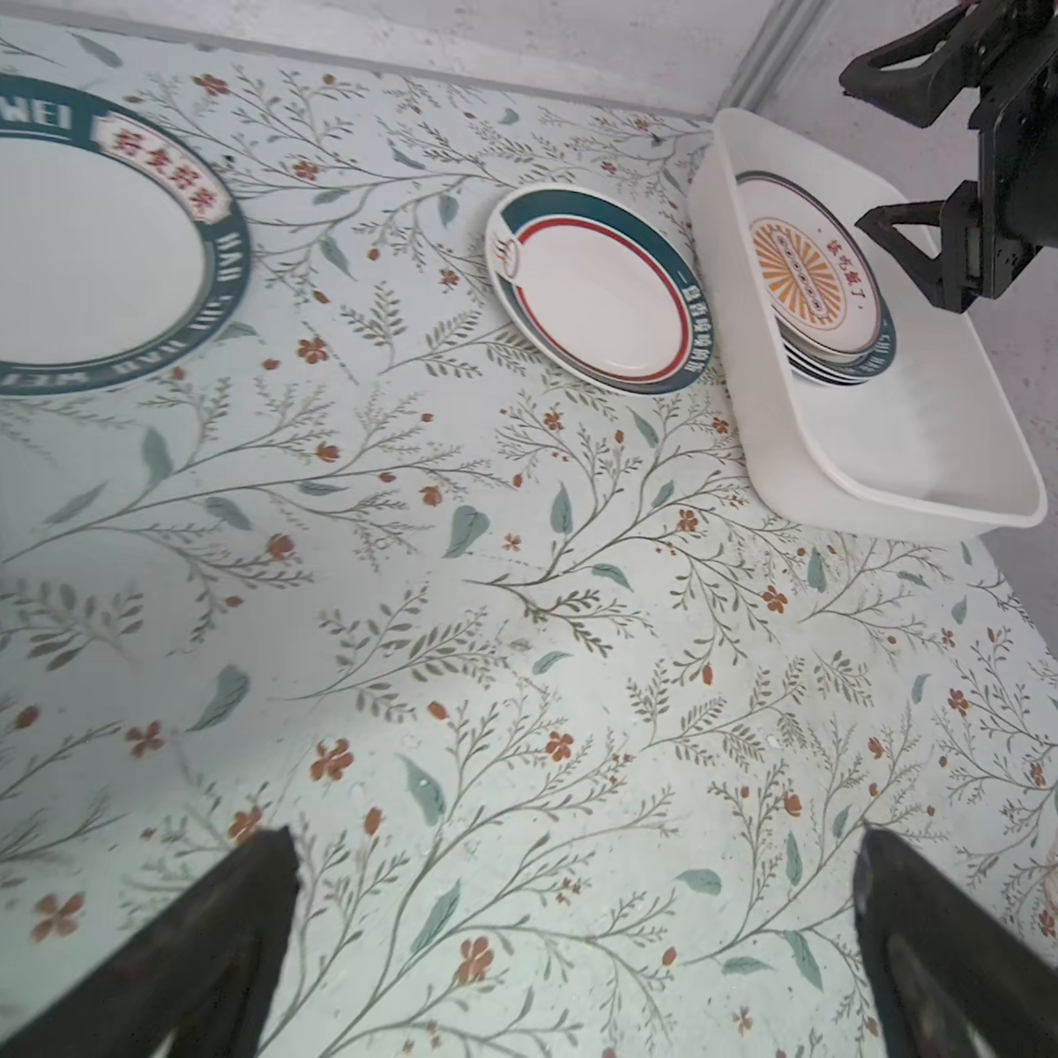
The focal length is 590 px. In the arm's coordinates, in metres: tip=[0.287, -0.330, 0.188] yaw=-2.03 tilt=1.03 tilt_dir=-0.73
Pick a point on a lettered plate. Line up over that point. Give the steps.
Lettered plate: at (14, 240)
Where the gripper would land: (399, 865)
Gap right in the image ≈ -0.213 m
Gap up in the image ≈ 0.244 m
Image right, in the arm's axes = (cos(yaw), sin(yaw)) = (cos(-2.03), sin(-2.03)) = (-0.443, -0.896)
Image up, in the arm's axes = (-sin(yaw), cos(yaw)) = (0.896, -0.443)
Move = gap right × image right + gap up × image up = -0.213 × (-0.443, -0.896) + 0.244 × (0.896, -0.443) = (0.313, 0.083) m
Goal = tip + move = (0.287, -0.330) + (0.313, 0.083) = (0.600, -0.247) m
Distance to move = √(0.313² + 0.083²) = 0.324 m
Already lined up (within 0.02 m)? 0.324 ≥ 0.02, so no
